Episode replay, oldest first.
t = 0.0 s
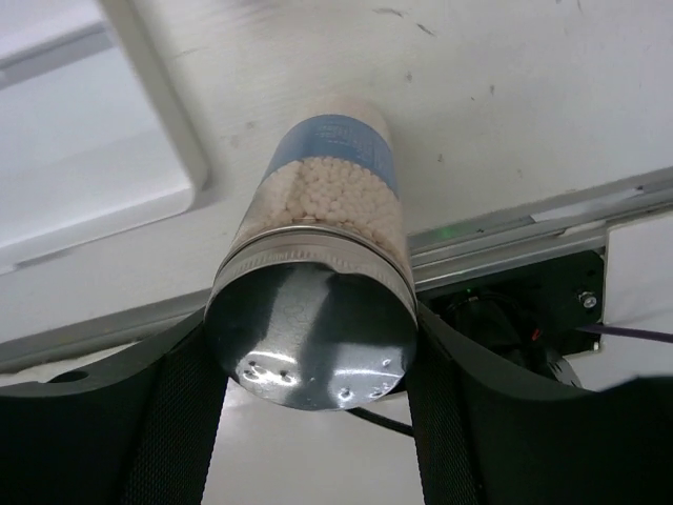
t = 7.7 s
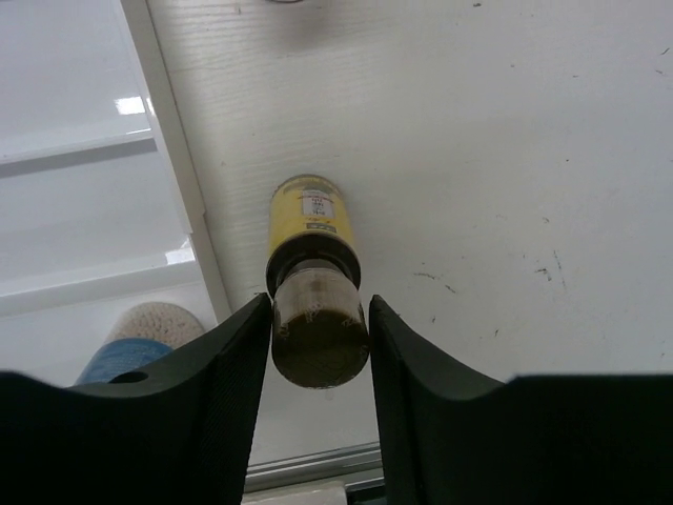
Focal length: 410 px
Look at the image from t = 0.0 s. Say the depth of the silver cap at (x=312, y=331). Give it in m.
It's roughly 0.106m from the lens.

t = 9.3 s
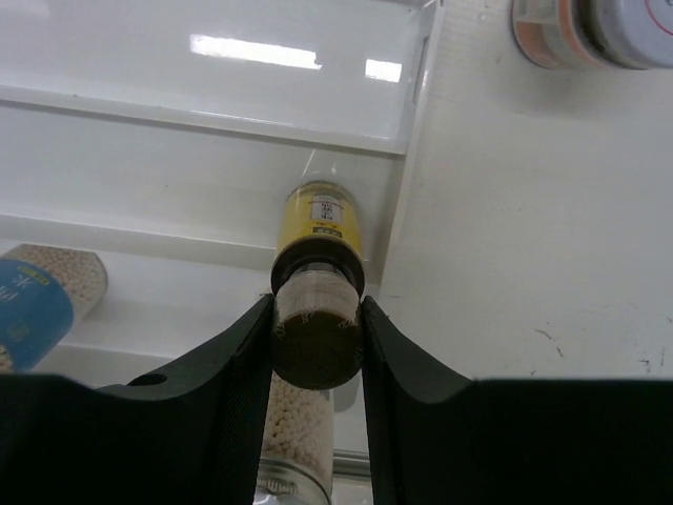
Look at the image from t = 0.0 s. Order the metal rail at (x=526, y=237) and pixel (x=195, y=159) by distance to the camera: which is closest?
Pixel (x=195, y=159) is nearer.

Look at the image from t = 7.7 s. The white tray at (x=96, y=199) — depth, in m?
0.235m from the camera.

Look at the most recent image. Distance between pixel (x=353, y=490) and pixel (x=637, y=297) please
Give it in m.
It's about 0.281m.

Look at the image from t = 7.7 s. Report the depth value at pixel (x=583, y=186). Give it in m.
It's roughly 0.268m from the lens.

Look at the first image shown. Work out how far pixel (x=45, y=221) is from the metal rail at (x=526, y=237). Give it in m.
approx 0.344m

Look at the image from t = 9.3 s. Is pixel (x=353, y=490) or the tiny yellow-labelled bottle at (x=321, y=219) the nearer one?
That would be the tiny yellow-labelled bottle at (x=321, y=219).

